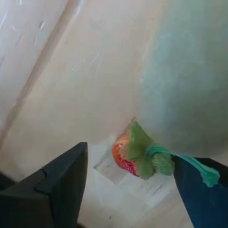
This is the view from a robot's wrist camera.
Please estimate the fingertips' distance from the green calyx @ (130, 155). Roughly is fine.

1 cm

